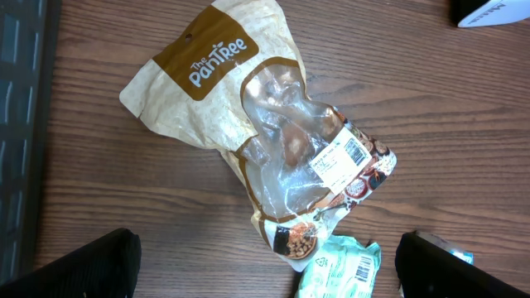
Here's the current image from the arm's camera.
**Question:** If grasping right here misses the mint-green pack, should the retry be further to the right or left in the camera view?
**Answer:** right

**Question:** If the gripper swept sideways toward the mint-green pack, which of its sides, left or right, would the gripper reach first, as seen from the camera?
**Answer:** left

